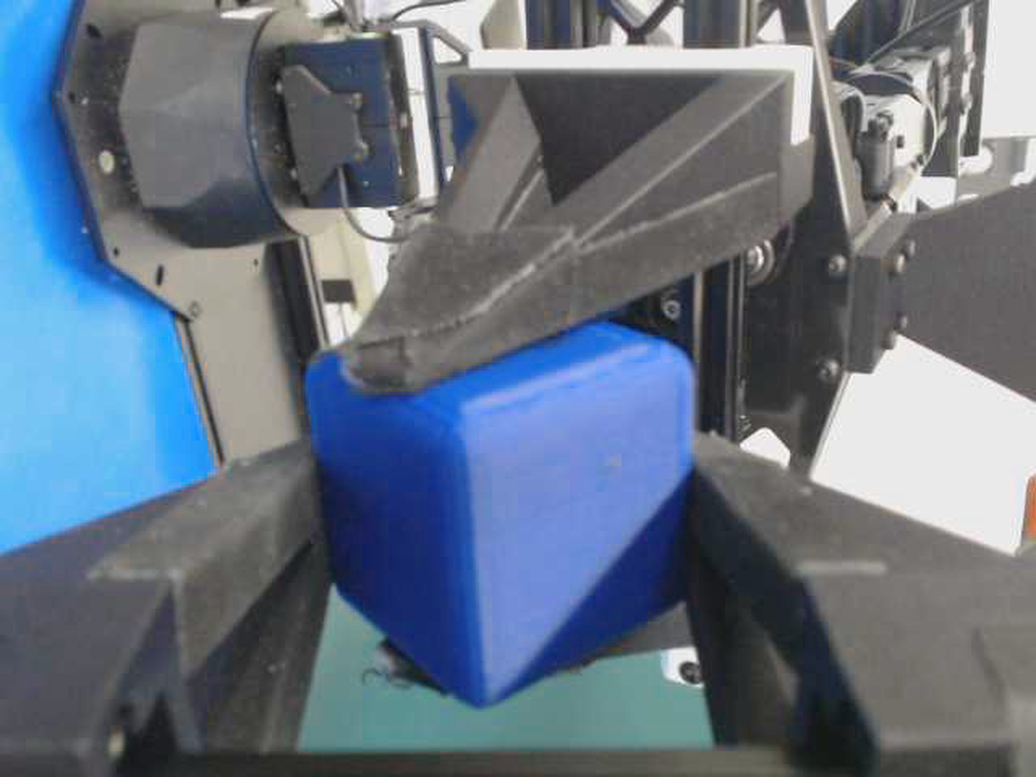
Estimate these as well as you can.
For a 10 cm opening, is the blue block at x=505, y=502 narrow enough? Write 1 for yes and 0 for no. 1
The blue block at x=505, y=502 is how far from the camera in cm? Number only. 11.1
